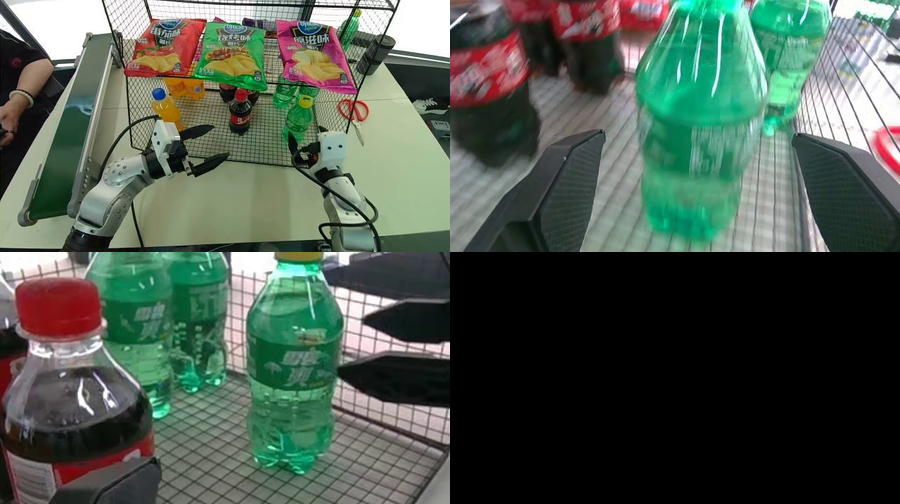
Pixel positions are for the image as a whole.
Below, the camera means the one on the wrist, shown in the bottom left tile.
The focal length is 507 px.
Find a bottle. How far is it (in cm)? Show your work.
Location: (293, 359)
Opposite edges: (246, 349), (341, 349)
Size in pixels = 341 - 246 = 95 px
Actual size ≈ 5.8 cm
Distance from the camera = focal length × actual size / size in pixels = 507 × 5.8 / 95 = 31.0 cm
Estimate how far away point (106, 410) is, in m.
0.20
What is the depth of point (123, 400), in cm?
20.7
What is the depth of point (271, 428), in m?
0.33
